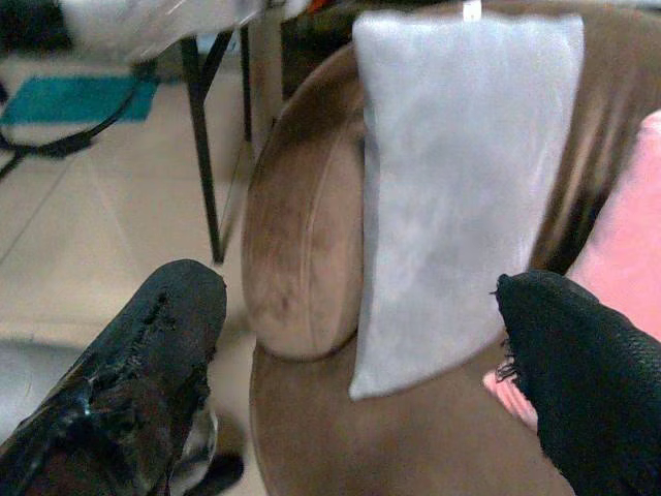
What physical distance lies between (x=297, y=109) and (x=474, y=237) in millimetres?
247

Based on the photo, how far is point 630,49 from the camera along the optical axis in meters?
0.53

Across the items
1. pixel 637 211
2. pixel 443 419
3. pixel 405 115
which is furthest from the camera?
pixel 443 419

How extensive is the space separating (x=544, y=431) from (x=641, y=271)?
1.328 ft

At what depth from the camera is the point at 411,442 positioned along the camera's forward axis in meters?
0.49

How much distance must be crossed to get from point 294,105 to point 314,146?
7.3 cm

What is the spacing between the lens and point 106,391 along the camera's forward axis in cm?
6.0

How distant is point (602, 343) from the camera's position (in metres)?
0.07

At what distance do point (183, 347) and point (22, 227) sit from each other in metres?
1.35

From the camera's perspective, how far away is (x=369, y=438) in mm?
491

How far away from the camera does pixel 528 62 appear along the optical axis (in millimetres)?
375

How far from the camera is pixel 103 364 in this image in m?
0.06

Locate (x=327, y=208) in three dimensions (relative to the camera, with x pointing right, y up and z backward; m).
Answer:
(-0.003, 0.040, -0.451)

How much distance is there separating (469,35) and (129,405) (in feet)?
1.26

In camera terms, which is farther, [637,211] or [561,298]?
[637,211]

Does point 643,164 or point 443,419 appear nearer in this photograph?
point 643,164

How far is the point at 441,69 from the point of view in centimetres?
35.2

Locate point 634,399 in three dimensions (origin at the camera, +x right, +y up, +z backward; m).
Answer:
(0.045, -0.023, -0.061)

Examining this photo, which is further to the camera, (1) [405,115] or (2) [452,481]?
(2) [452,481]

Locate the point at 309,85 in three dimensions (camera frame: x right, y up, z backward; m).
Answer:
(-0.026, 0.196, -0.511)

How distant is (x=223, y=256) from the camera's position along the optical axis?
1.14 meters

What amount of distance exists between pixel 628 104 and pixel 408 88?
36.7 centimetres

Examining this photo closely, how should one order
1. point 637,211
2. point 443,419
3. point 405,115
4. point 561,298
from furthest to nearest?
point 443,419, point 637,211, point 405,115, point 561,298
